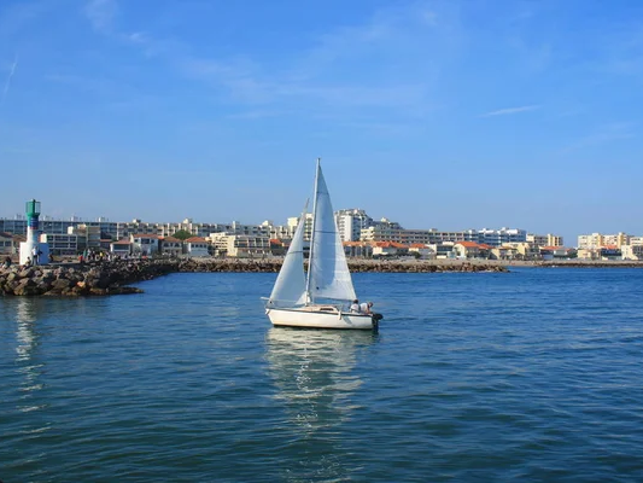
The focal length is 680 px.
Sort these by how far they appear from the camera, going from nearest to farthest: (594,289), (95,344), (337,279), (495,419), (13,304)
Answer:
(495,419) → (95,344) → (337,279) → (13,304) → (594,289)

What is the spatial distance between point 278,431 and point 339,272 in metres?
14.8

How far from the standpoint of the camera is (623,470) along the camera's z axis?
1023 cm

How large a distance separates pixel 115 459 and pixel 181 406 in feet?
10.8

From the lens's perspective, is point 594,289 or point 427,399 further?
point 594,289

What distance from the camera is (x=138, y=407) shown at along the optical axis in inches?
534

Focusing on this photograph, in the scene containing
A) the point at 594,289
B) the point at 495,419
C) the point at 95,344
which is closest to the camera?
the point at 495,419

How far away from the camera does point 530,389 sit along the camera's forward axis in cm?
1566

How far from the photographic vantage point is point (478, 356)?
20336 mm

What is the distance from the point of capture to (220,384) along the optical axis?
624 inches

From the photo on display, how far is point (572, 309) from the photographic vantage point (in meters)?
38.2

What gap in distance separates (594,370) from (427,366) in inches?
179

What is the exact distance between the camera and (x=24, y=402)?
45.7ft

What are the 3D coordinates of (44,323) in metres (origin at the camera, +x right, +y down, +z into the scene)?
(-11.10, 3.26, 27.36)

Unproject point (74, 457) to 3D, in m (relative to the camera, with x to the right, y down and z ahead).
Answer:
(-3.82, 3.33, 10.56)

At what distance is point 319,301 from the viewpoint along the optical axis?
39.7 metres

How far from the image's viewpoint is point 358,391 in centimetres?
1543

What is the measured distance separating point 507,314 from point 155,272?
49.5m

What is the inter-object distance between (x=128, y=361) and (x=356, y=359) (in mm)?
6448

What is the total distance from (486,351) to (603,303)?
994 inches

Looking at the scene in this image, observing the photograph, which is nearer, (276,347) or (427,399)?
(427,399)

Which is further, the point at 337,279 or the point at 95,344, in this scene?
the point at 337,279

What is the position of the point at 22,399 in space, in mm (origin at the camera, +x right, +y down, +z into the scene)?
(-6232, 3282, 14252)
